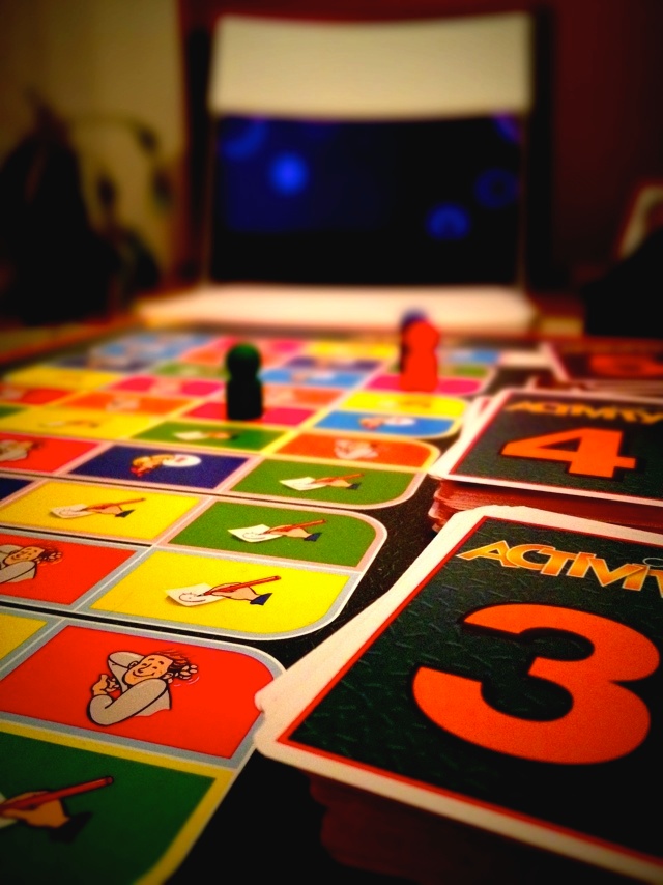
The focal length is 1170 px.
the green game pawn located at (243, 382) depth estimate: 38.2 cm
the surface at (633, 543) depth estimate: 28.0 cm
the surface at (30, 601) depth estimate: 26.7 cm
the surface at (654, 318) depth estimate: 51.6 cm
the surface at (553, 662) depth estimate: 24.0 cm
Euclidean the surface at (30, 601)–the green game pawn located at (243, 382): 13.4 cm
